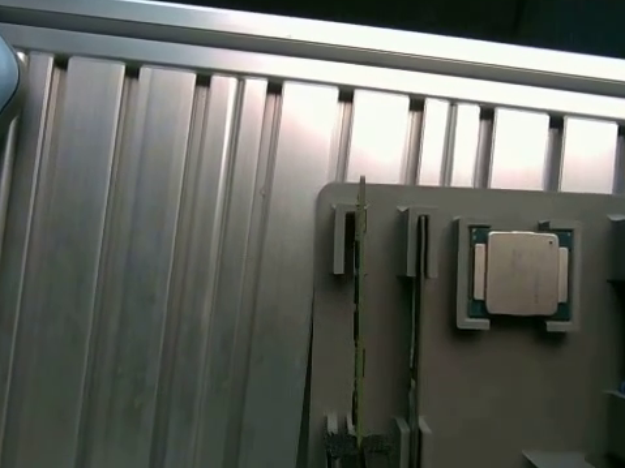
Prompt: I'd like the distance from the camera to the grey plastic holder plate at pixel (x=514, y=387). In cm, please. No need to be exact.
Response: 27

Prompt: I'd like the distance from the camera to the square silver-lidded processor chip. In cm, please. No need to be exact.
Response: 26

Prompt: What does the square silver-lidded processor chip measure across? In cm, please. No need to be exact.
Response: 4

